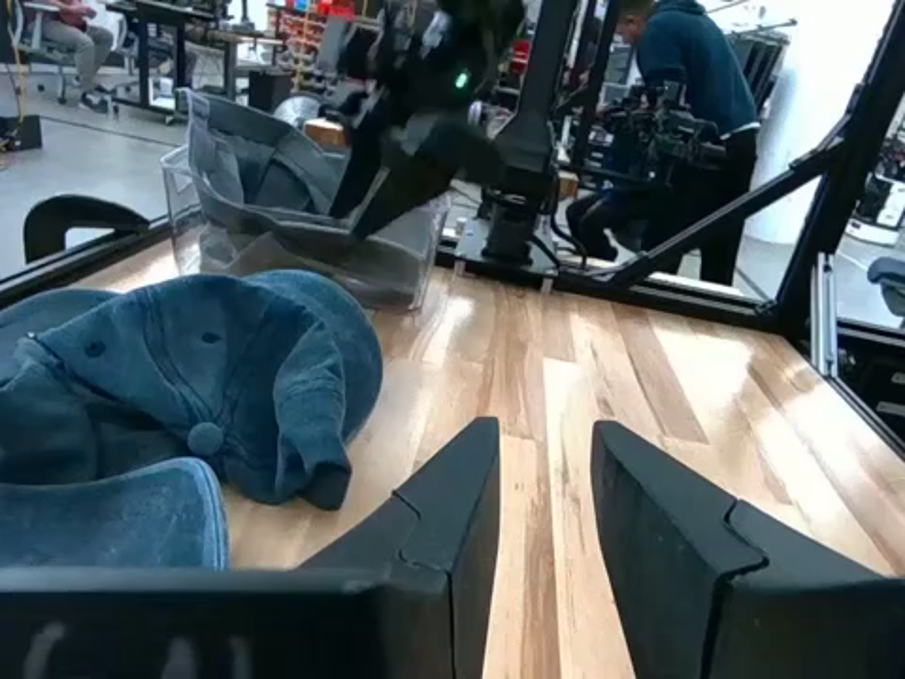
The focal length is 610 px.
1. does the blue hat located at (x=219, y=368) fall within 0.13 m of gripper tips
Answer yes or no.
No.
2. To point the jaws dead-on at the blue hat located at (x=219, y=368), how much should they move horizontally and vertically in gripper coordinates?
Left by 0.174 m / down by 0.077 m.
